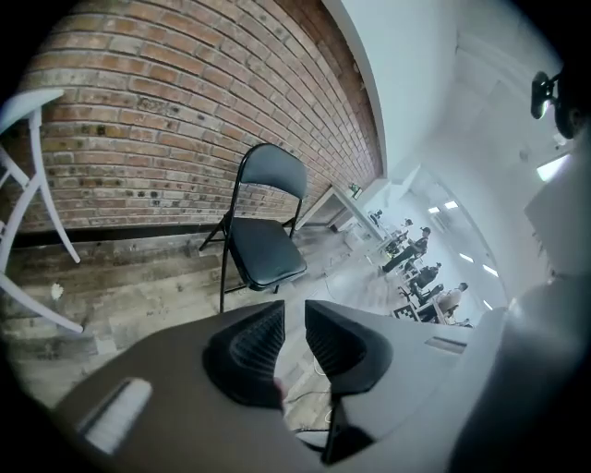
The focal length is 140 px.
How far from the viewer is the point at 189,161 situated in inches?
20.33

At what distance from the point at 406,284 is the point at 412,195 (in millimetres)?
3110

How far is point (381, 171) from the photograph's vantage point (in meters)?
2.028

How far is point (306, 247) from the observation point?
1.759m

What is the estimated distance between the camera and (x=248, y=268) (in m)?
0.534

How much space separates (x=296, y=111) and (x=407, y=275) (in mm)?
4622

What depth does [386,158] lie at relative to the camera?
1397 mm

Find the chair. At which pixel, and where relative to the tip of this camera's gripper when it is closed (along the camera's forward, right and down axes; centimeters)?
[263,254], offset (52.4, -15.0, 3.8)

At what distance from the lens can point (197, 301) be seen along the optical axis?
63.4 cm

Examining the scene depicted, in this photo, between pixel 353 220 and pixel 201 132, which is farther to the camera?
pixel 353 220

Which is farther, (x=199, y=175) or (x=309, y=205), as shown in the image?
(x=309, y=205)

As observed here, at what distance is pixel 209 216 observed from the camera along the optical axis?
0.874 meters

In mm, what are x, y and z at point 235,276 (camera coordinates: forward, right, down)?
(895, -408, 288)

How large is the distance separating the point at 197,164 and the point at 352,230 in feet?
9.835

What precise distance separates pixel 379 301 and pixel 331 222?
1.776m

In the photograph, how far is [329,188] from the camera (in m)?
1.528

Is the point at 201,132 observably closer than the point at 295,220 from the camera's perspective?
Yes

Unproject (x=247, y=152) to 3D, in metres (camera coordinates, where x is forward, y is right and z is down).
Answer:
(0.492, -0.188, -0.327)
